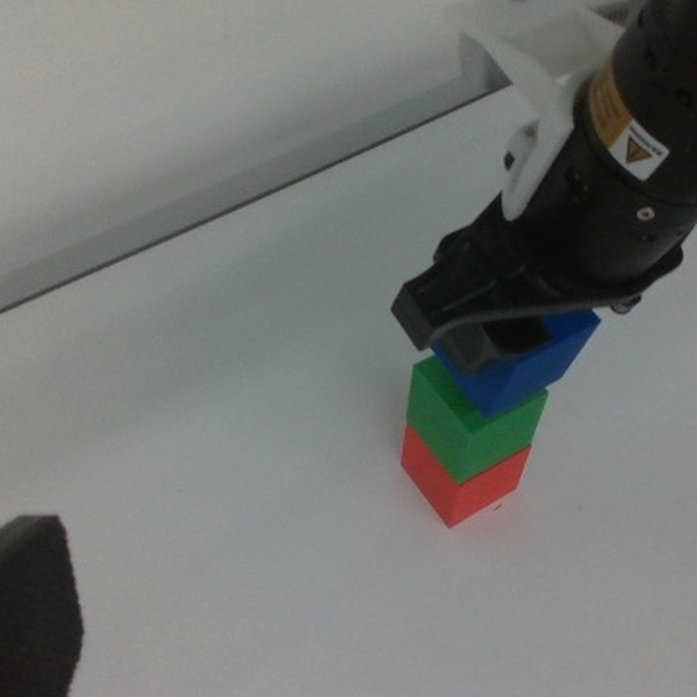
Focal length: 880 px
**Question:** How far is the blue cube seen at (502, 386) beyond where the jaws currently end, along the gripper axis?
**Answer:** 0.255 m.

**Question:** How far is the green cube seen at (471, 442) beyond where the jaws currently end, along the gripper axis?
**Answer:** 0.279 m.

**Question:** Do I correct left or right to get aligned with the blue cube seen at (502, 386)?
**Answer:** Right.

